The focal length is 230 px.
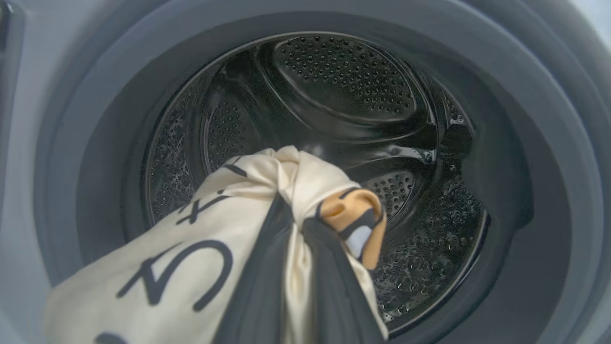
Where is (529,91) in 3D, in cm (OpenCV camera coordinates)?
(10.0, -3.3, 10.0)

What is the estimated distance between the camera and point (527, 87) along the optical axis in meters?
0.10

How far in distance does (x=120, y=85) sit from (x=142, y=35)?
0.110 feet

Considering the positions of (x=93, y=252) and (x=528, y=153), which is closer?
(x=528, y=153)

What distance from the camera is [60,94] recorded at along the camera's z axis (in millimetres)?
113

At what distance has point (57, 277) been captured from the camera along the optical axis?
156 mm

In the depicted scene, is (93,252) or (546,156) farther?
(93,252)

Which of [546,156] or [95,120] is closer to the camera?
[546,156]

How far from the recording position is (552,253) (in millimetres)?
120

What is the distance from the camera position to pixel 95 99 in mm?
123

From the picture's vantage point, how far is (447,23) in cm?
9.9

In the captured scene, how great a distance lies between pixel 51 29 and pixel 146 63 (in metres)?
0.04

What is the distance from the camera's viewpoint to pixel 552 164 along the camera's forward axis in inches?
4.15

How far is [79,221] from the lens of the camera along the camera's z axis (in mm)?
157

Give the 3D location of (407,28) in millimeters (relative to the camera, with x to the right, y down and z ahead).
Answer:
(47, -63, 107)

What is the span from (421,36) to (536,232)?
124mm

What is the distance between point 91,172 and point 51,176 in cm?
2.3
